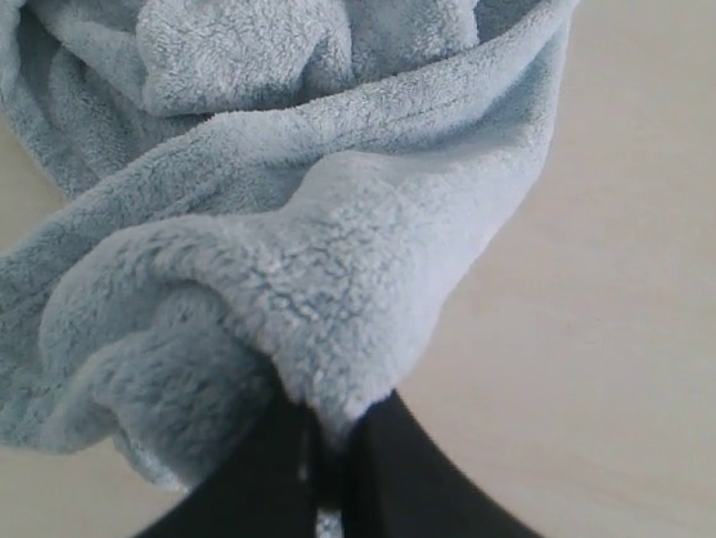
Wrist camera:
How far is the table at (647, 270) from me, looking through this camera, in centimetres? No need to be exact.
31 centimeters
need distance the table at (647, 270) to the point at (555, 121)
Use centimetres. No need to be exact.
8 centimeters
how far away is the point at (253, 532) from the point at (238, 487)
Use centimetres. No need to be exact.
1 centimeter
